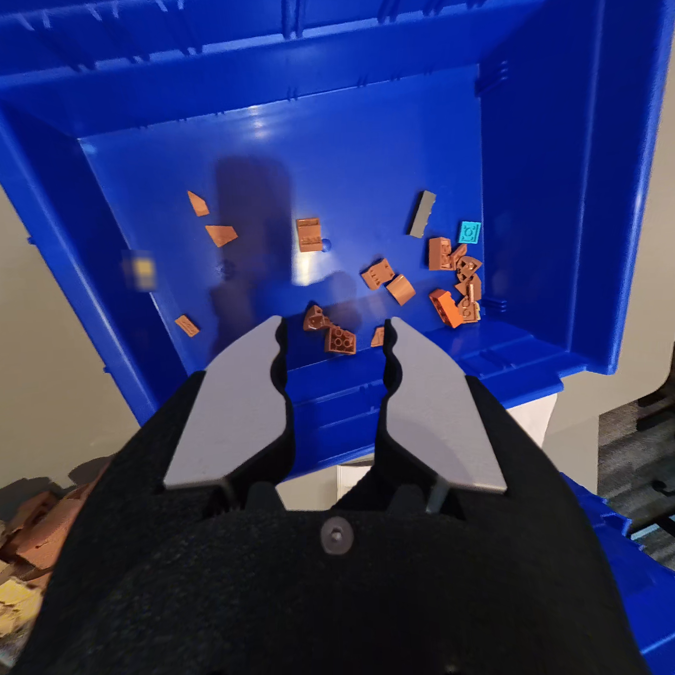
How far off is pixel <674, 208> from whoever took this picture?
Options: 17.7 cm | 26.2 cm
26.2 cm
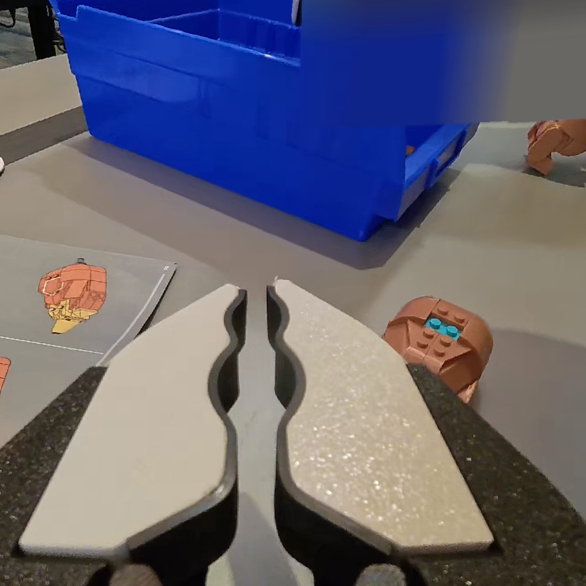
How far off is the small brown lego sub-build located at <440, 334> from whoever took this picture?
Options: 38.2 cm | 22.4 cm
22.4 cm
